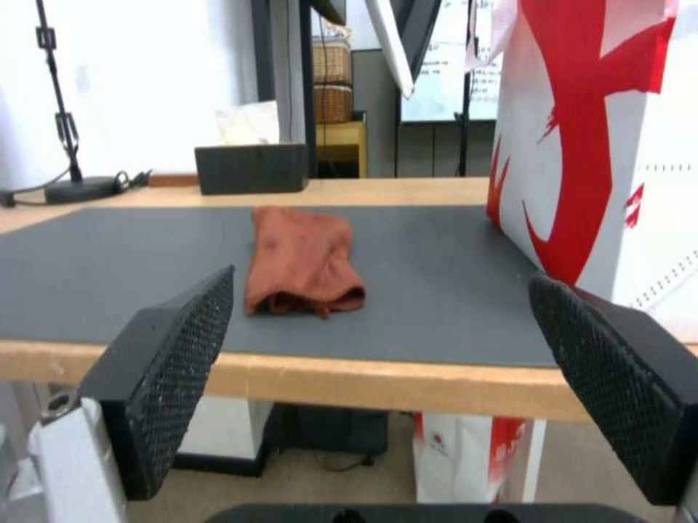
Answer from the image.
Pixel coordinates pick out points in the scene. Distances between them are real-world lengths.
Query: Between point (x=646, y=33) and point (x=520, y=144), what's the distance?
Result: 16.2 centimetres
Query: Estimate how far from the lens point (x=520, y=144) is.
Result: 37.6 centimetres
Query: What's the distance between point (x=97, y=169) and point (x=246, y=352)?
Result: 101.8 centimetres
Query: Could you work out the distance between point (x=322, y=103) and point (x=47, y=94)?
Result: 154.9 centimetres
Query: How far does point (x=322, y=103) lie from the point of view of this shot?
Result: 230.8 centimetres
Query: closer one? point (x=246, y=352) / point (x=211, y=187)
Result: Point (x=246, y=352)
